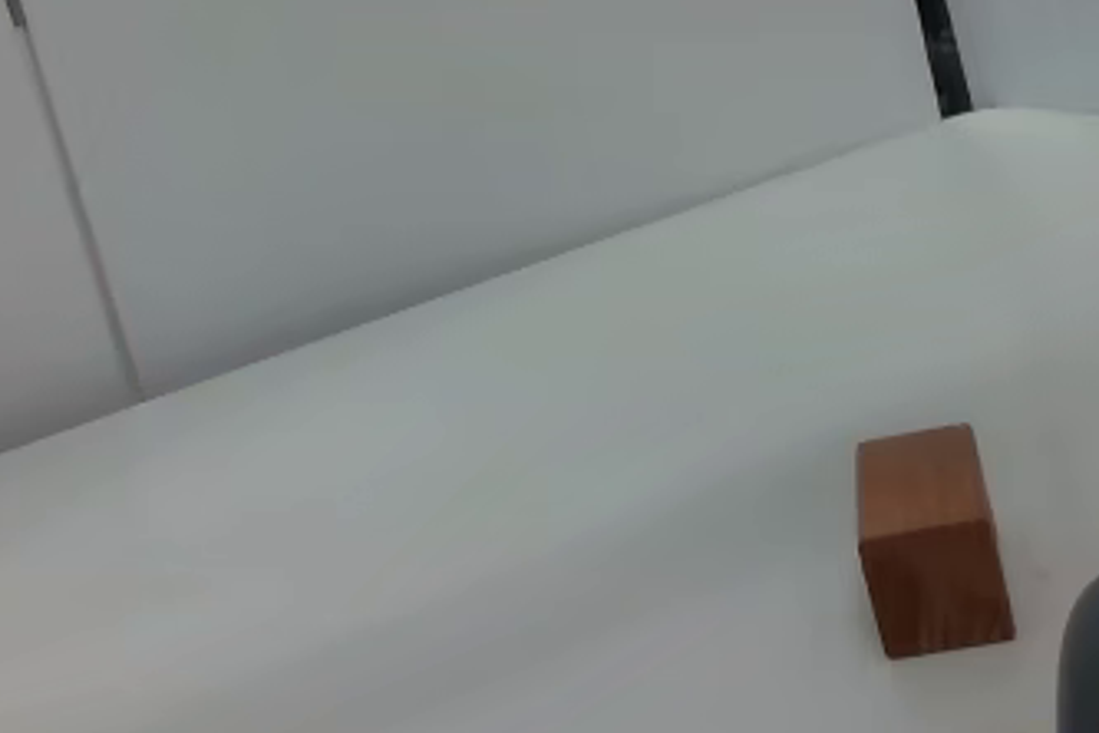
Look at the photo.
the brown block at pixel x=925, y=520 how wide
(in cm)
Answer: 3.0 cm, roughly.
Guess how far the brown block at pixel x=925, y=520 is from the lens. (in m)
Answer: 0.448 m or so.
